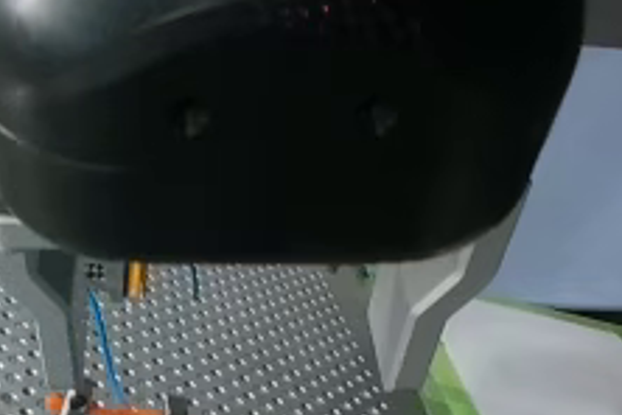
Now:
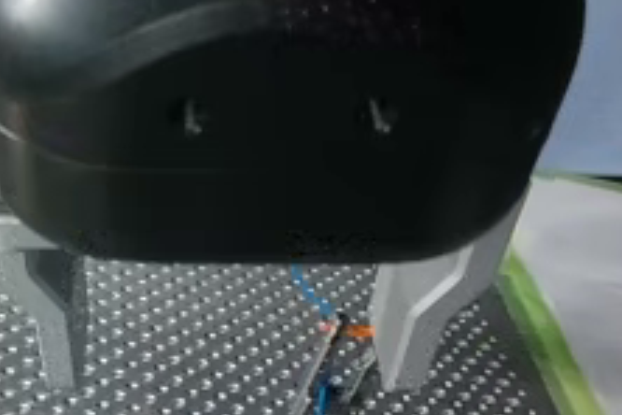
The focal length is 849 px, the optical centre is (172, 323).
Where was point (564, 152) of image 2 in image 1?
[517, 281]
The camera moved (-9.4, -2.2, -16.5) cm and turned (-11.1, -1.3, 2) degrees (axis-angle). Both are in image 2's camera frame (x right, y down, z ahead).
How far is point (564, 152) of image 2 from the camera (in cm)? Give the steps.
Match in image 1: (517, 281)
Lens distortion: small
With the camera's turn undone = (517, 281) rotated by (11.1, 1.3, -2) degrees = (546, 98)
Parallax in y = 98 − 152 = -54 px
Pixels from centre = 98 − 323 = -225 px
Depth = (focal length × move down − pixels from centre × move ahead) / parallax = (849 × (-2.2) − (-225) × (-16.5)) / (-54) = (-1867.8 − 3712.5) / (-54) = -5580.3 / (-54) = 103.3 cm
